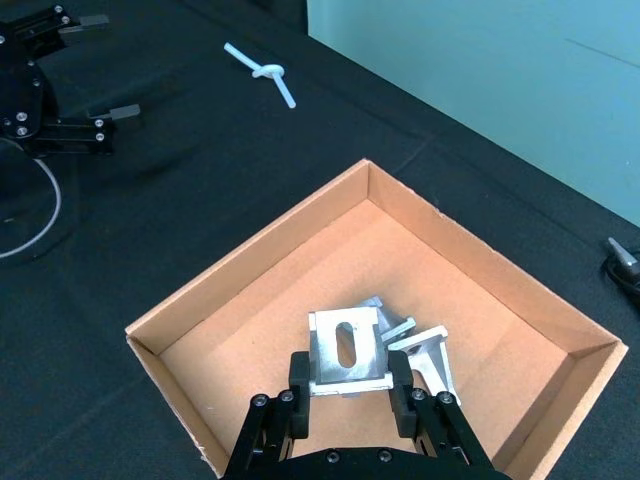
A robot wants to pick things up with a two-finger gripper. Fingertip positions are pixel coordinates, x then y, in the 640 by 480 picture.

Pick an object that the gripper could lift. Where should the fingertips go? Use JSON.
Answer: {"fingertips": [[247, 90], [280, 63]]}

